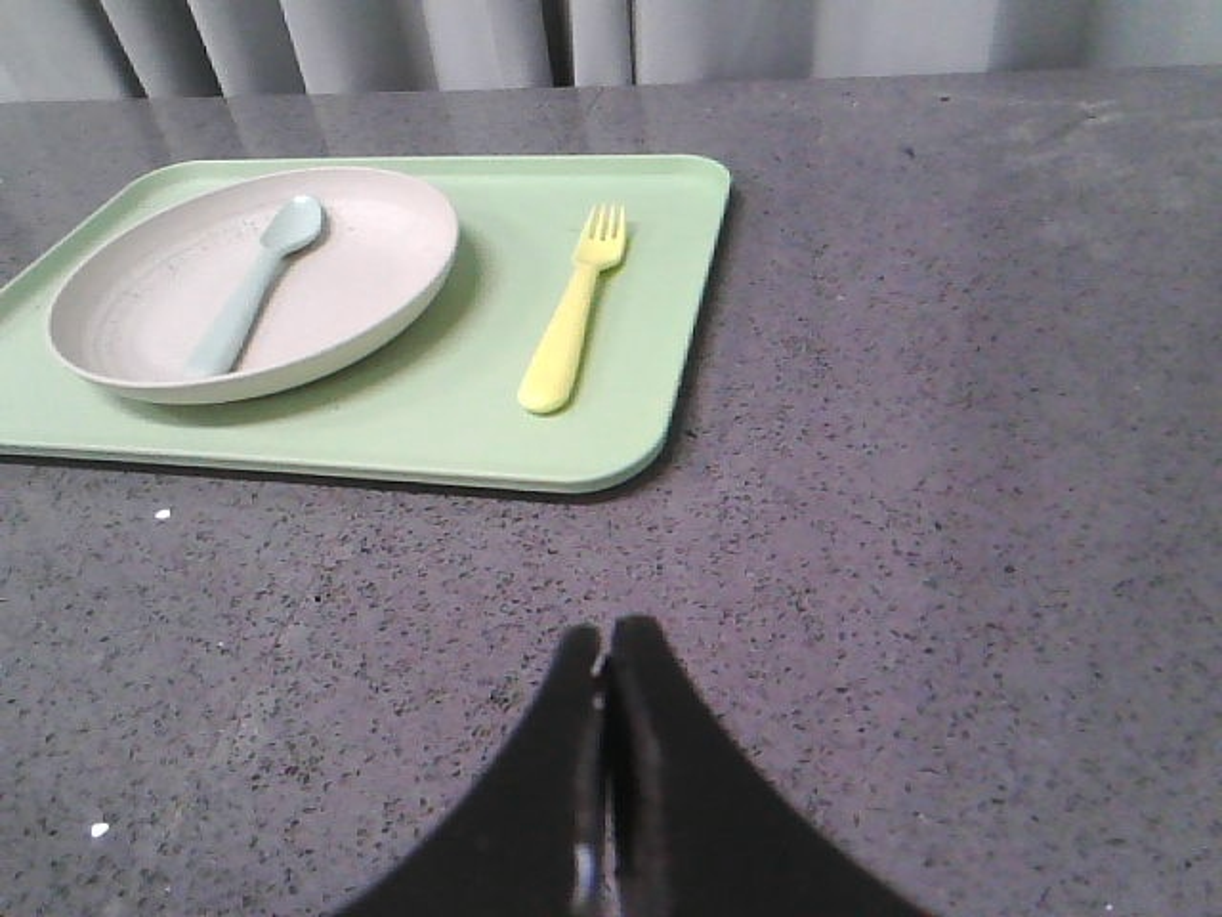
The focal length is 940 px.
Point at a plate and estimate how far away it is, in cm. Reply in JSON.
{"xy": [128, 316], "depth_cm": 47.9}
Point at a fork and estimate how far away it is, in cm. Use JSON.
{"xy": [545, 390], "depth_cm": 39.2}
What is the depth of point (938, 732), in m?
0.27
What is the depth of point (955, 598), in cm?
30.0
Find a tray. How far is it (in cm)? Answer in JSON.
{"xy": [426, 411], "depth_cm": 40.2}
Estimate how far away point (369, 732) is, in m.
0.29
